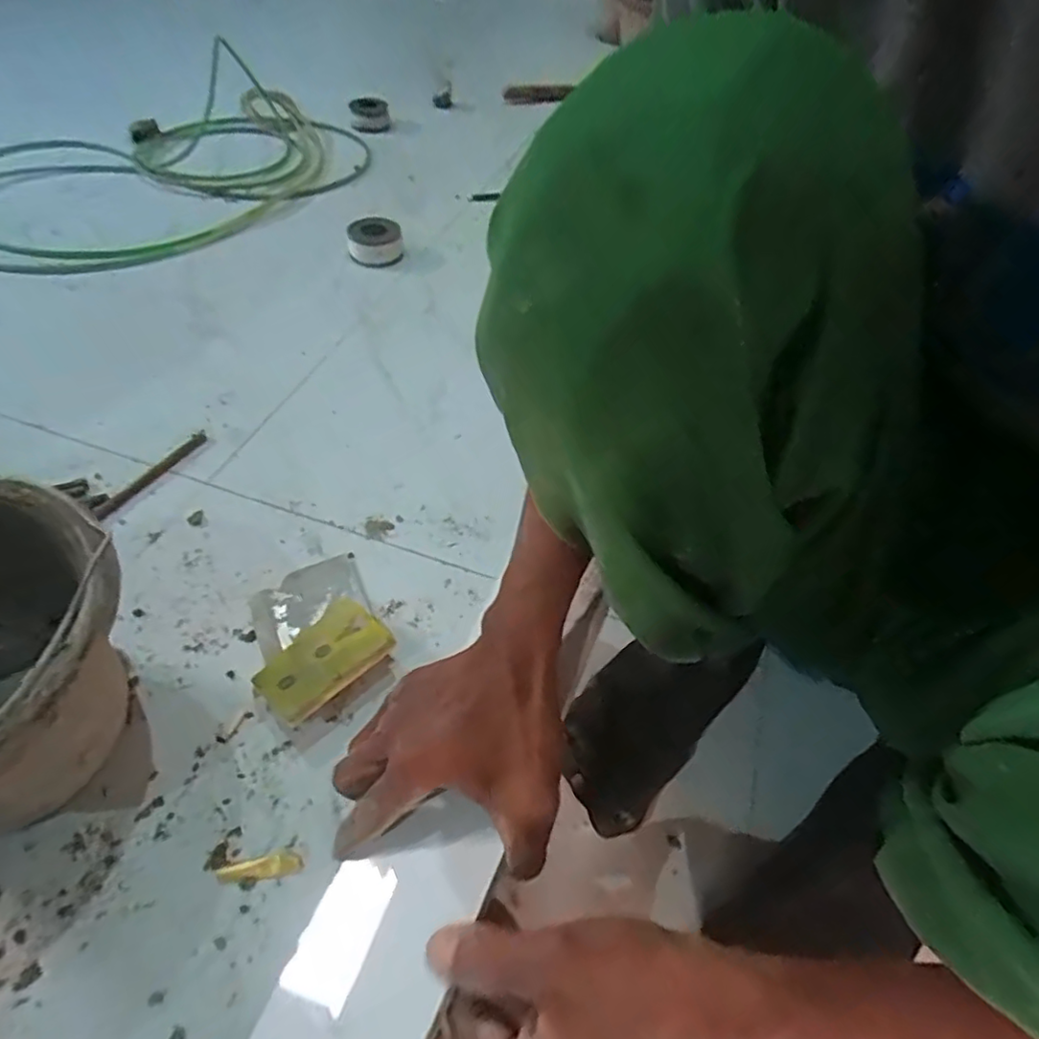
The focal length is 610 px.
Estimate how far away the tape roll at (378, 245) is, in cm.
103.2
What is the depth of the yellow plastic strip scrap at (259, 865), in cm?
44.1
